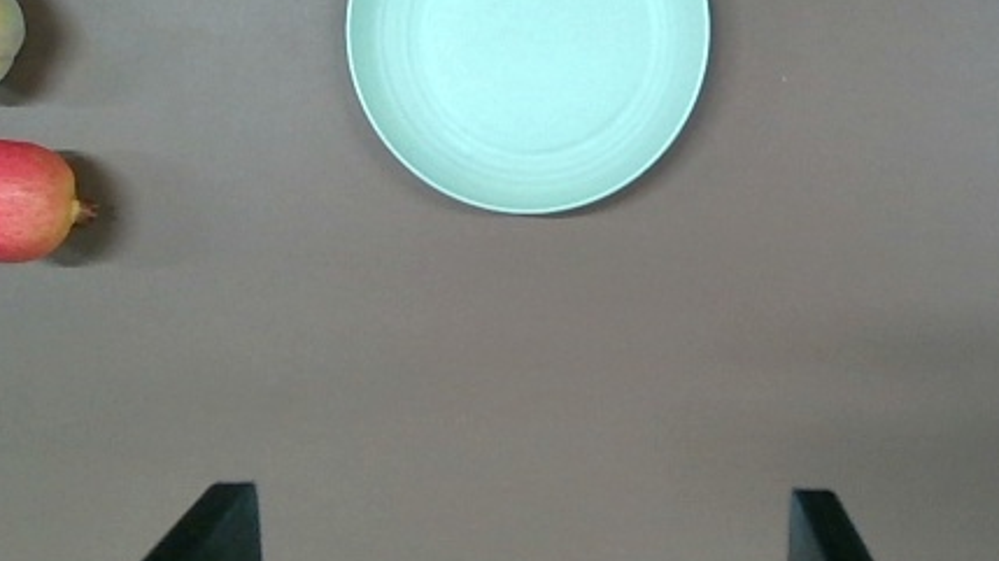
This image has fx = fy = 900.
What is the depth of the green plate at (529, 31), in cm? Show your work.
Physical size ≈ 23.3 cm
Edges: (345, 31), (711, 31)
Size in pixels = 711 - 345 = 366 px
Distance = focal length * physical size / size in pixels = 900 * 23.3 / 366 = 57.3 cm
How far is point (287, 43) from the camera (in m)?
0.59
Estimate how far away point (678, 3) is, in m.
0.57
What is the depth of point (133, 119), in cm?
60.2
